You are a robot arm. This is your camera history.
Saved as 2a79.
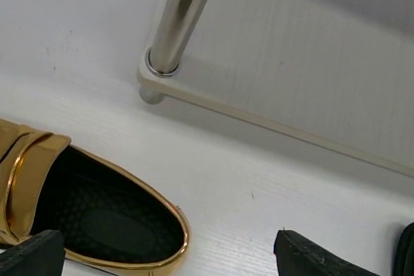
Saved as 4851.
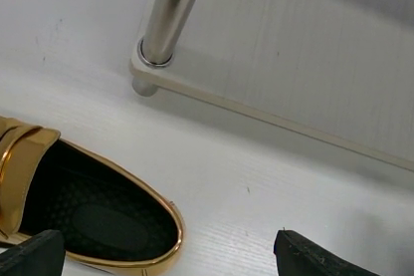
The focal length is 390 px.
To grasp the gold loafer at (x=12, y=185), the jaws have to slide left.
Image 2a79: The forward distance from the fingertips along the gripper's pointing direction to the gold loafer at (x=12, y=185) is 9.8 cm.
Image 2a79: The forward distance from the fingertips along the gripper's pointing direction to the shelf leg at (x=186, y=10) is 16.3 cm.
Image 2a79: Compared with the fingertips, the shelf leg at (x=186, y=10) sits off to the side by 0.8 cm right.
